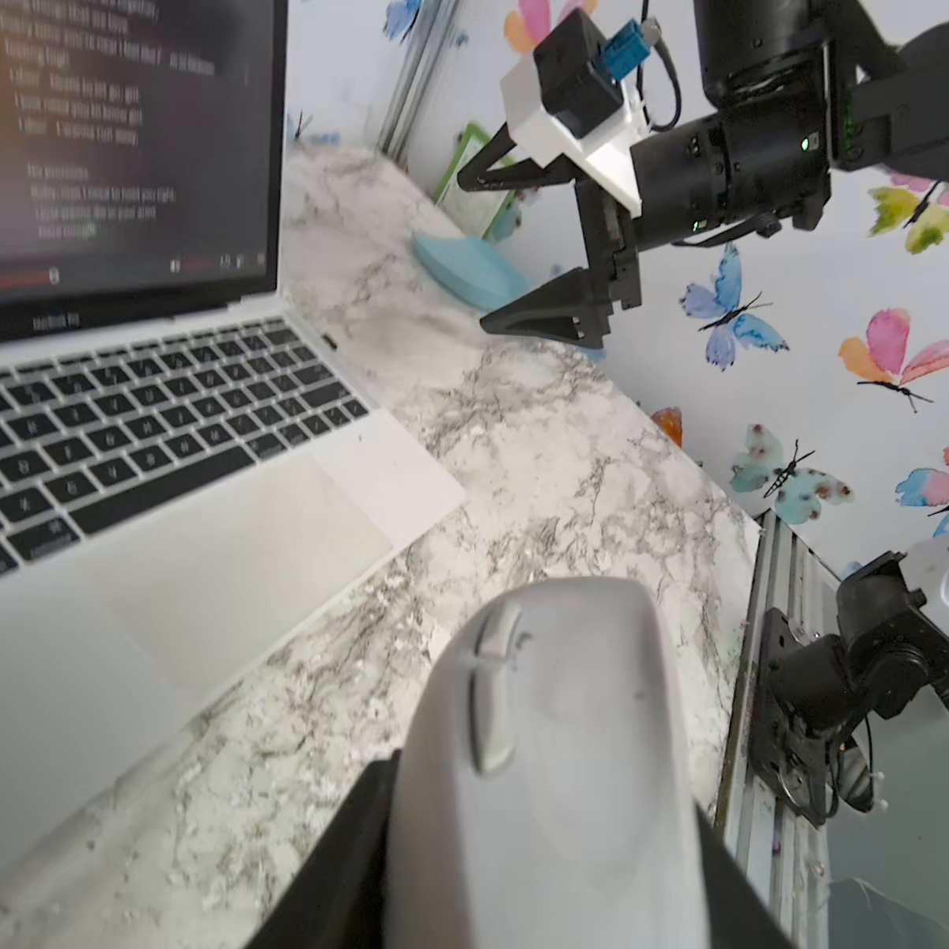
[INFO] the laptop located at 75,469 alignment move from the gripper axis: Left by 21.5 cm, down by 2.4 cm.
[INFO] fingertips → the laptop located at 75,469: 27.8 cm.
